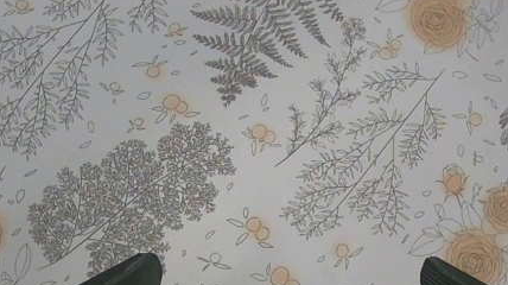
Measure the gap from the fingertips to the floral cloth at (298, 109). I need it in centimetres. 18.1
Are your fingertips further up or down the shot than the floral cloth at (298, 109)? down
